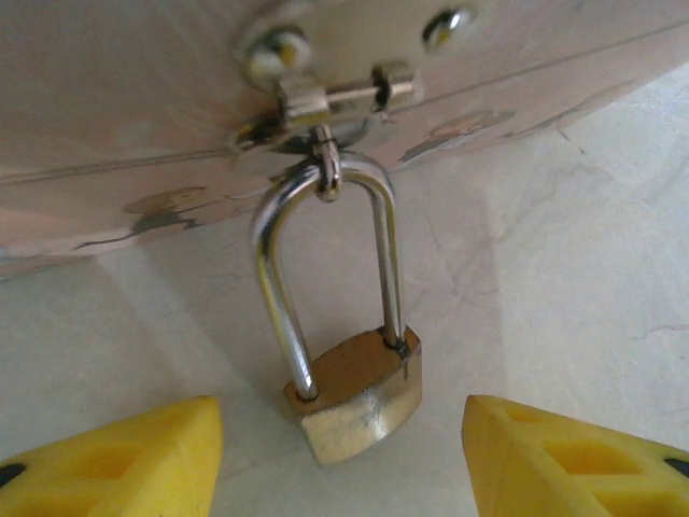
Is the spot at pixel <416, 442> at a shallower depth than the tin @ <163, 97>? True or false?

False.

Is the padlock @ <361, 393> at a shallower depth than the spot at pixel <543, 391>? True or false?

True.

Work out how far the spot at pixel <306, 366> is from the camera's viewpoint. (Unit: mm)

About 80 mm.

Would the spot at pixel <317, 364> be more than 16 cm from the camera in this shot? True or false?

False.

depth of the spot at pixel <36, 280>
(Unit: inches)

About 3.6 in.

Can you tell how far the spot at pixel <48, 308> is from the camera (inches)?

About 3.6 in.

